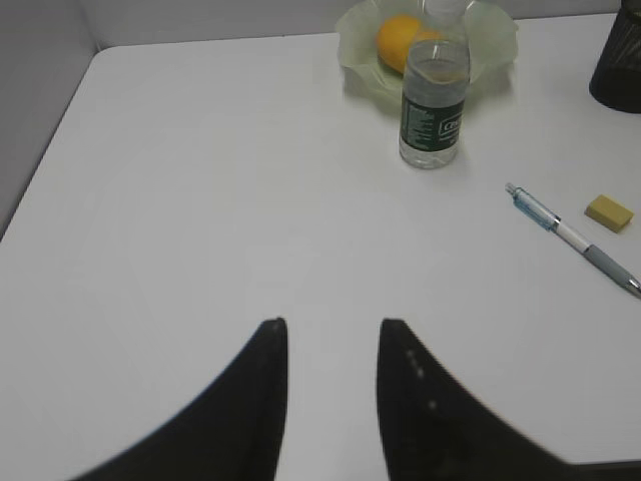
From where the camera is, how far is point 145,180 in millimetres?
513

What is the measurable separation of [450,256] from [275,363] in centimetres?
35.5

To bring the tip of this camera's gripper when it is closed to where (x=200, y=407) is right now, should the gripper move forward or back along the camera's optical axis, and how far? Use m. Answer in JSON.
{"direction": "back", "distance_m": 0.041}

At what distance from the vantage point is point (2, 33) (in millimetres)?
489

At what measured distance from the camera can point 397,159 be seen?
0.514m

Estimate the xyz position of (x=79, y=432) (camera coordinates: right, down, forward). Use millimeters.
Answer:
(-168, 146, 347)

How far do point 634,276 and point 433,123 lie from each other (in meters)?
0.210

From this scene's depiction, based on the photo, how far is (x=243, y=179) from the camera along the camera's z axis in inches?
19.94

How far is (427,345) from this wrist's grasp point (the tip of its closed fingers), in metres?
0.274

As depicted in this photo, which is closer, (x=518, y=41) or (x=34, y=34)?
(x=34, y=34)

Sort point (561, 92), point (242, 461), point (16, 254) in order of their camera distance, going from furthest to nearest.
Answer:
point (561, 92), point (16, 254), point (242, 461)

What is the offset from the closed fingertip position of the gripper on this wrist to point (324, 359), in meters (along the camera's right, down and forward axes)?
(0.000, 0.071, 0.252)

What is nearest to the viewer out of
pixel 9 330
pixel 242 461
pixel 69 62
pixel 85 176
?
pixel 242 461

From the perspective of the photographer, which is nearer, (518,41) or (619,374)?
(619,374)

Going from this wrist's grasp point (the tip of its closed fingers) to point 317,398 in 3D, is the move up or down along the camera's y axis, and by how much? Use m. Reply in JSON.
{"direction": "down", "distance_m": 0.093}

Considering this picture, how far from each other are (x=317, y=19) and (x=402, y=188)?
0.325m

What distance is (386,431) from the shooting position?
0.107 meters

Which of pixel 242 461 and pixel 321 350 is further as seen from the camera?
pixel 321 350

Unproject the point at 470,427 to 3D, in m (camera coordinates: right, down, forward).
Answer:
(0.022, 0.030, 0.074)

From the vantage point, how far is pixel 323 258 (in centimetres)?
43.5

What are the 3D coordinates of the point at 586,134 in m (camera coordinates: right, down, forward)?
(0.279, -0.093, 0.522)

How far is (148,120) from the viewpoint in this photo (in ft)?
1.907

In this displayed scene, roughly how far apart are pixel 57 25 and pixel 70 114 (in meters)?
0.106

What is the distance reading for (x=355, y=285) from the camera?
1.360 ft

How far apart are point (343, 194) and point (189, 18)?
1.207 feet

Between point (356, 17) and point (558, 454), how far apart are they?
509mm

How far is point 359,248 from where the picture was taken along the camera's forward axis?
0.440m
